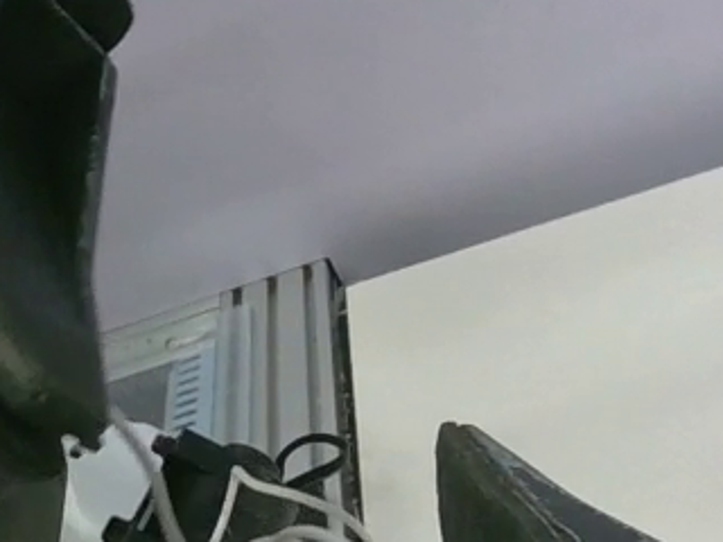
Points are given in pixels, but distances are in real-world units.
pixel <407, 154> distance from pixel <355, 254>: 94 millimetres
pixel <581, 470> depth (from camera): 540 millimetres
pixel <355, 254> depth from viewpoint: 756 millimetres
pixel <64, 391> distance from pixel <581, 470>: 469 millimetres
